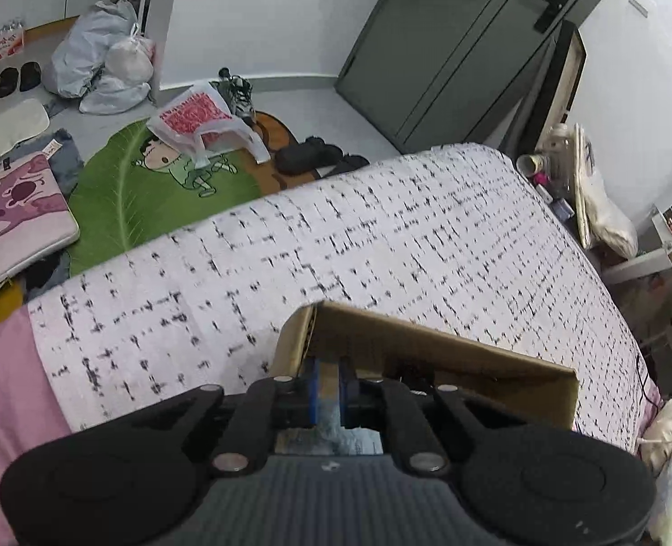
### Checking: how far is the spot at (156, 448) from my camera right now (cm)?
5.8 cm

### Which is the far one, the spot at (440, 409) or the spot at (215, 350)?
the spot at (215, 350)

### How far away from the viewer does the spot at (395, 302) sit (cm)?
32.7 cm

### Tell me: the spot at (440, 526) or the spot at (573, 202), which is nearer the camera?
the spot at (440, 526)

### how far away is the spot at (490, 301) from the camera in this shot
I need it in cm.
37.8 cm

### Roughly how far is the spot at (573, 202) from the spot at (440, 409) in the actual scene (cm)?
90.2 cm

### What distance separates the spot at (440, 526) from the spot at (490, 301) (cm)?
37.7 cm

